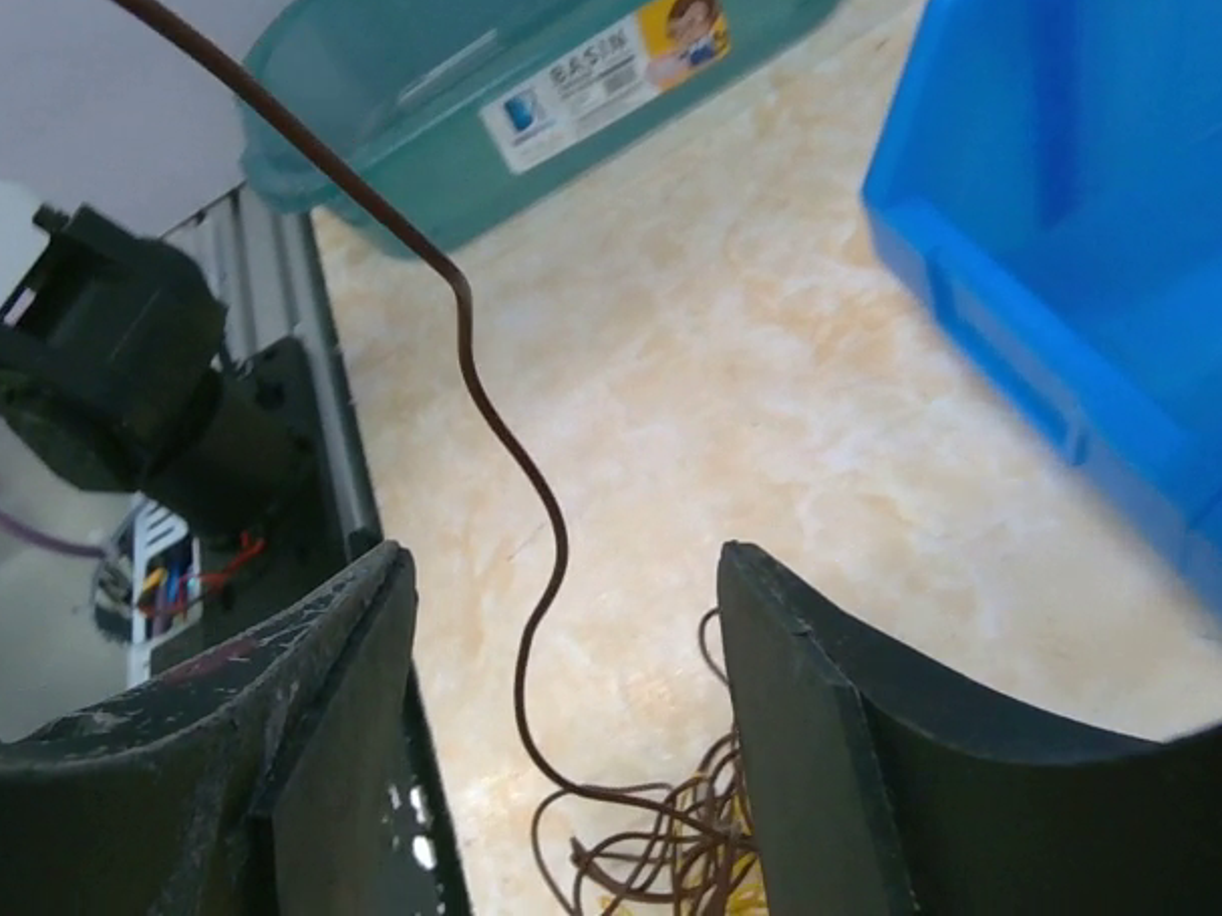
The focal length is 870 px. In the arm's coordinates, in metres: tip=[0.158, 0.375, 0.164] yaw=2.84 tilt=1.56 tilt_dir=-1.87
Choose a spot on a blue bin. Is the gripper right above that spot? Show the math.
Blue bin: at (1154, 192)
Where the gripper would land: (770, 806)
Offset right in the image ≈ 0.171 m
Offset up in the image ≈ 0.185 m
Image right, in the arm's axes = (cos(yaw), sin(yaw)) = (cos(2.84), sin(2.84)) = (-0.955, 0.297)
Image up, in the arm's axes = (-sin(yaw), cos(yaw)) = (-0.297, -0.955)
Move = offset right · image right + offset up · image up = 0.171 · (-0.955, 0.297) + 0.185 · (-0.297, -0.955) = (-0.218, -0.126) m
Goal = tip + move = (0.158, 0.375) + (-0.218, -0.126) = (-0.060, 0.249) m
Length of the move = √((-0.218)² + (-0.126)²) = 0.252 m
Lined up (within 0.02 m)? 0.252 ≥ 0.02, so no
